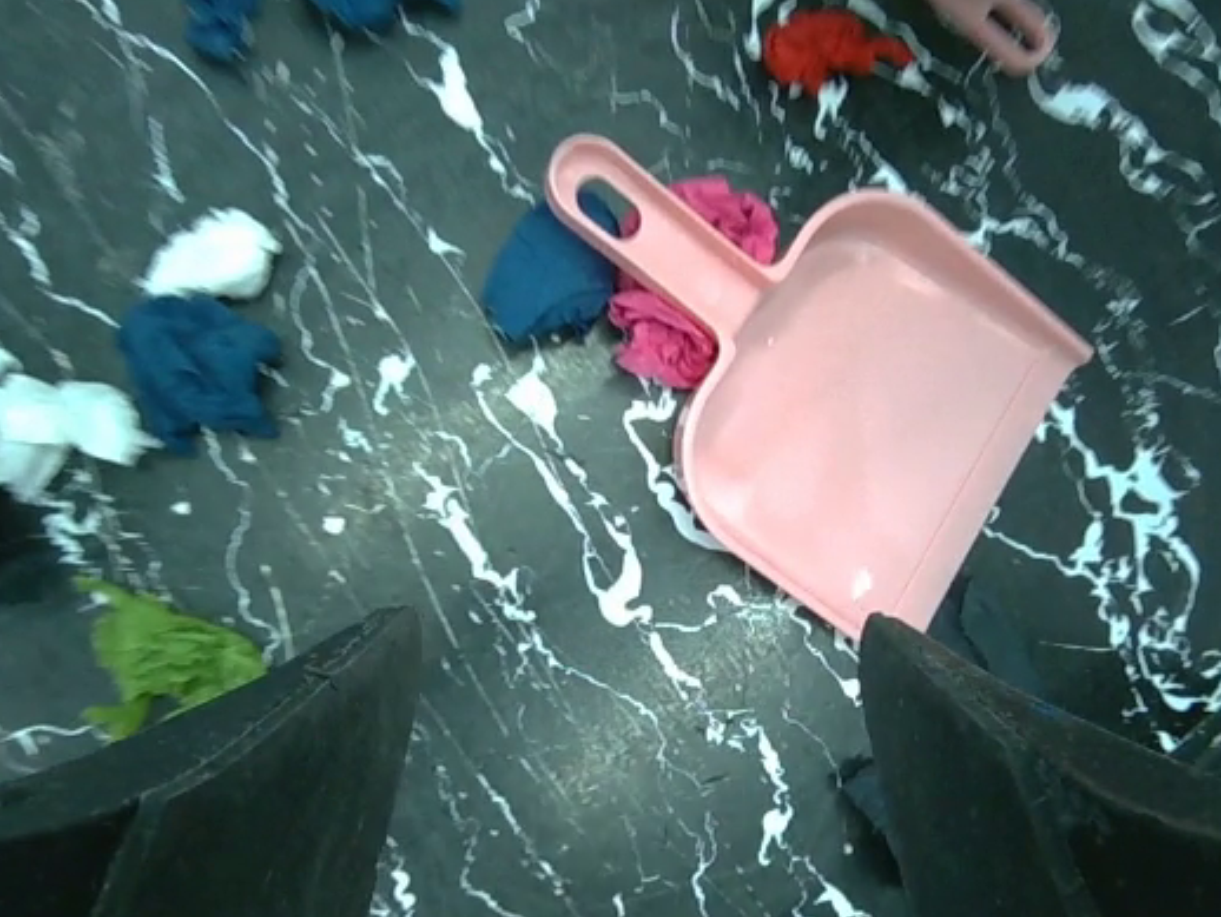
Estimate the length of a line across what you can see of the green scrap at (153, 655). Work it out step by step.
Real size ≈ 4.9 cm
Endpoints: (97, 658), (254, 650)
Size in pixels = √((254 − 97)² + (658 − 650)²) = 157 px
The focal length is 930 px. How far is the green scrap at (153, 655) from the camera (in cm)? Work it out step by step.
Depth = focal length × real size / size in pixels = 930 × 4.9 / 157 = 29.0 cm
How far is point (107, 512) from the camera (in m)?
0.30
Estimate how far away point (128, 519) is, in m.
0.30
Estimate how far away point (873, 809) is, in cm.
33.8
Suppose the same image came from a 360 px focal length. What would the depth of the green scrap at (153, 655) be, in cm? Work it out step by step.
Depth = focal length × real size / size in pixels = 360 × 4.9 / 157 = 11.2 cm
